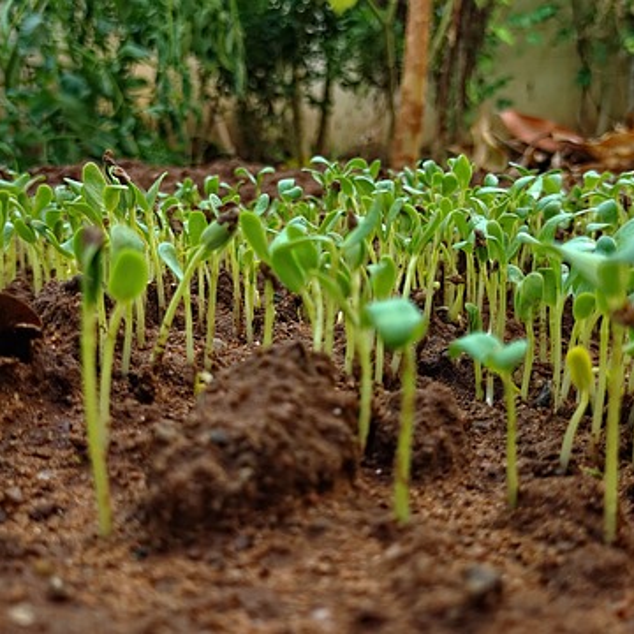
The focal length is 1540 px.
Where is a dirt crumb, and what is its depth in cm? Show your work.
Position in the image: (254, 444)
Opposite edges: (148, 518), (337, 386)
Apparent size = sqrt((337 - 148)**2 + (518 - 386)**2) = 231 px
Real size ~ 4.4 cm
Distance = focal length * real size / apparent size = 1540 * 4.4 / 231 = 29.3 cm
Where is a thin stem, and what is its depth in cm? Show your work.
Position in the image: (94, 418)
Opposite edges: (85, 302), (104, 536)
Apparent size = sqrt((104 - 85)**2 + (536 - 302)**2) = 235 px
Real size ~ 4.5 cm
Distance = focal length * real size / apparent size = 1540 * 4.5 / 235 = 29.5 cm
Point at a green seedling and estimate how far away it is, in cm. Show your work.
Position in the image: (610, 303)
Opposite edges: (610, 543), (627, 222)
Apparent size = sqrt((627 - 610)**2 + (543 - 222)**2) = 321 px
Real size ~ 6.1 cm
Distance = focal length * real size / apparent size = 1540 * 6.1 / 321 = 29.3 cm
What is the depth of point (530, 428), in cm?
37.2
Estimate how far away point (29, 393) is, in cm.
36.7
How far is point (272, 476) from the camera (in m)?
0.294
